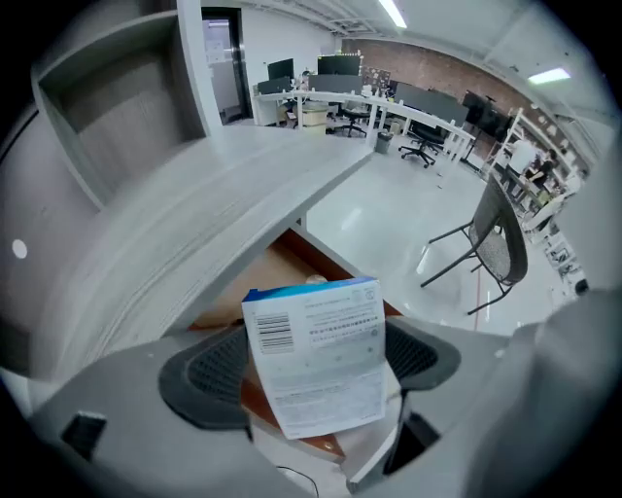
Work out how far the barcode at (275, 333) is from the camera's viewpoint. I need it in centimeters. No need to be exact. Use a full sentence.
The depth of the barcode at (275, 333) is 7 cm.
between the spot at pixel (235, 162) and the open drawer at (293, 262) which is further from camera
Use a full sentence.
Of the spot at pixel (235, 162) and the open drawer at (293, 262), the one farther from the camera is the open drawer at (293, 262).
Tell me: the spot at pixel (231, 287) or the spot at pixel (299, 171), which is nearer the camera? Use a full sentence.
The spot at pixel (231, 287) and the spot at pixel (299, 171) differ in depth, and the closer of them is the spot at pixel (299, 171).
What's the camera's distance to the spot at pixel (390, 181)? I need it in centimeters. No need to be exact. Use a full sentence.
From where the picture was taken, the spot at pixel (390, 181) is about 151 cm away.
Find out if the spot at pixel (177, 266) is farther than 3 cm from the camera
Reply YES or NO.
YES
